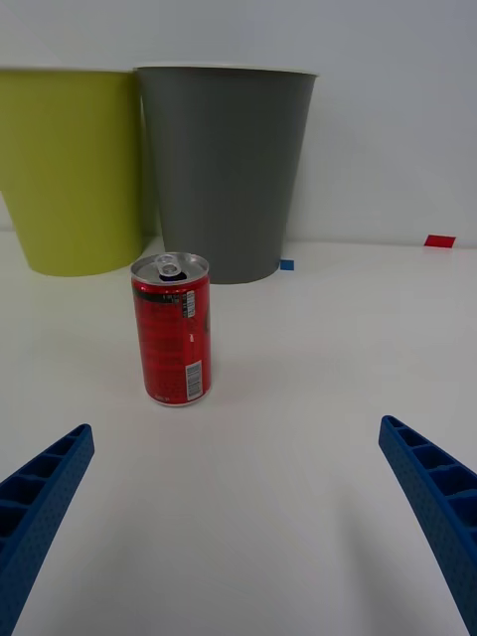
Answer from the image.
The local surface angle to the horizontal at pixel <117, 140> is 83 deg.
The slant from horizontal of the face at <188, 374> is 89 deg.
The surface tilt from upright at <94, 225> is 5 deg.
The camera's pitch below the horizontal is 29 deg.
